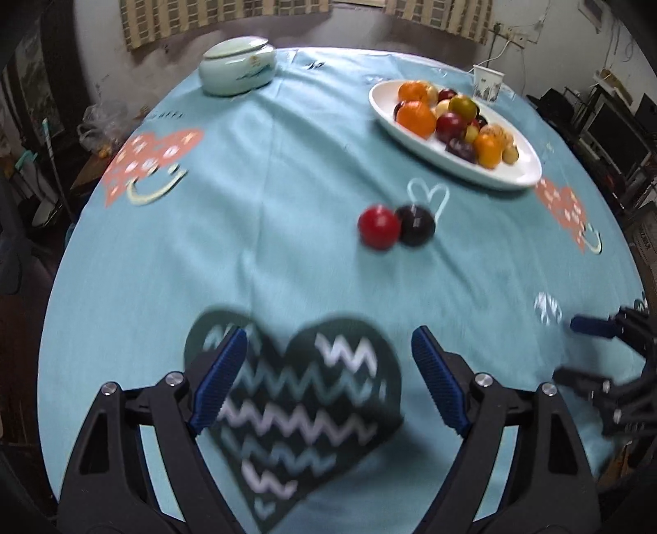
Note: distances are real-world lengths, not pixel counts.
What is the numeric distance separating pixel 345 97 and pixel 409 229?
0.257m

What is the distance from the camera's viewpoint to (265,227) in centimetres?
19.0

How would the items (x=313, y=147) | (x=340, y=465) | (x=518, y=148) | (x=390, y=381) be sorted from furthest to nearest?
(x=518, y=148) > (x=313, y=147) > (x=390, y=381) > (x=340, y=465)

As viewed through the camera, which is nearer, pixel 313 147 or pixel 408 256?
pixel 408 256

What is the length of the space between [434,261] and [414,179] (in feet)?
0.292

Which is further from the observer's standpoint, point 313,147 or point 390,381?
point 313,147

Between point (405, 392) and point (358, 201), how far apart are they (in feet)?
0.504

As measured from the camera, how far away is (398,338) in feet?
0.507

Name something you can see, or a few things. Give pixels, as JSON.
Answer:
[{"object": "scuffed white wall", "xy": [103, 54]}]

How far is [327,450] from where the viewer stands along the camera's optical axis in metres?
0.115

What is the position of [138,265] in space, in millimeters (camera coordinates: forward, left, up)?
(164, 156, -5)

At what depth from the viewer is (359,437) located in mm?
118

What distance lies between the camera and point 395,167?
0.767 feet

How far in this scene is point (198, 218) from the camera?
19.0 centimetres

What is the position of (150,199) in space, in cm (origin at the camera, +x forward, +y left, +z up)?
(19.8, 17.6, 6.0)

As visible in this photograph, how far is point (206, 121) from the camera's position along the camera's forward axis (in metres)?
0.270

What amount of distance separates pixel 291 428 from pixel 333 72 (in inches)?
19.94

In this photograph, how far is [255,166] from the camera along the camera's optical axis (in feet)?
0.742
